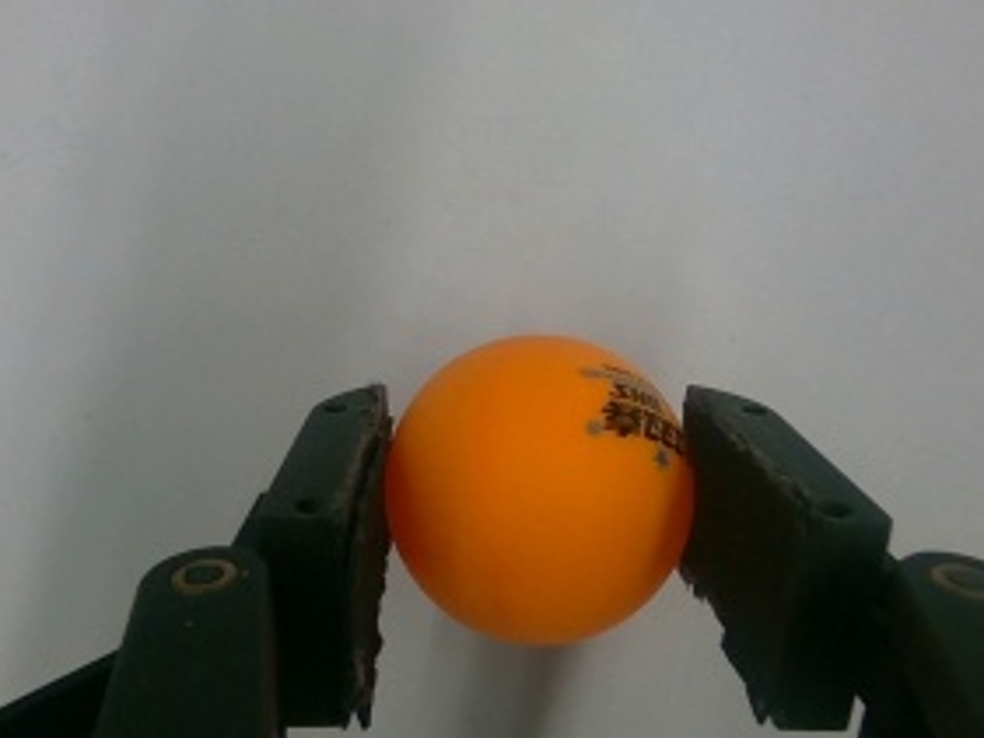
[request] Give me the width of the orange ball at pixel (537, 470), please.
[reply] roughly 0.034 m
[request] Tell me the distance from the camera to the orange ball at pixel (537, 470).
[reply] roughly 0.076 m
